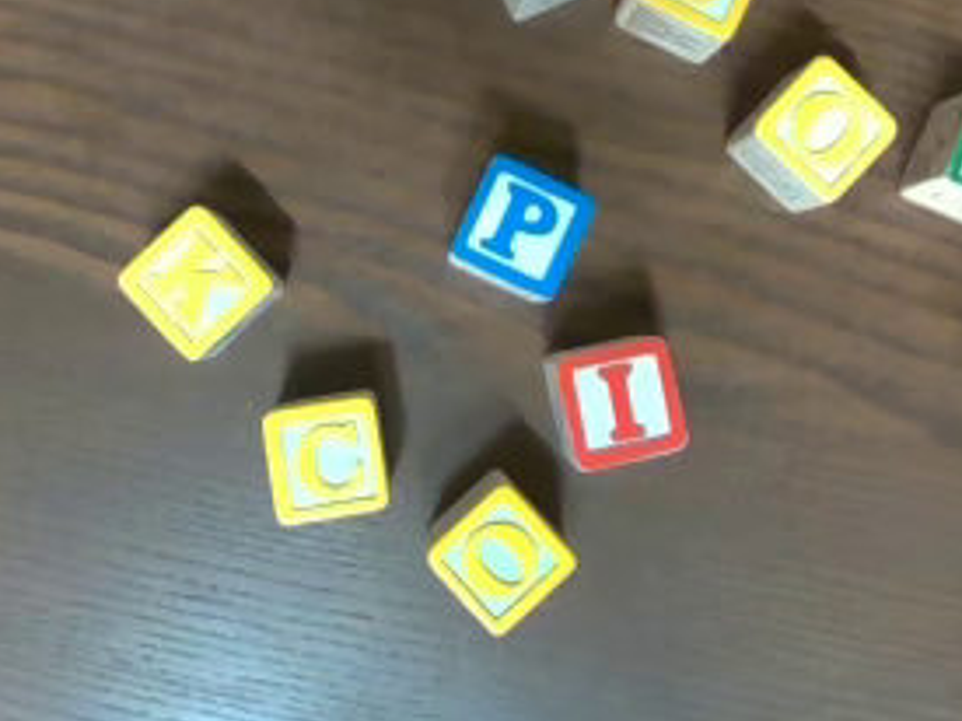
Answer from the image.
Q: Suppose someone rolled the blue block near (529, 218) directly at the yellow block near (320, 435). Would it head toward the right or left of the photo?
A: Left.
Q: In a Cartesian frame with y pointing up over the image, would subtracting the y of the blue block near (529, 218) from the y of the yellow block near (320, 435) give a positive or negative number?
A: Negative.
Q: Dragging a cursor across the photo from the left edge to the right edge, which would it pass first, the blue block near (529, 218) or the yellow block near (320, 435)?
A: The yellow block.
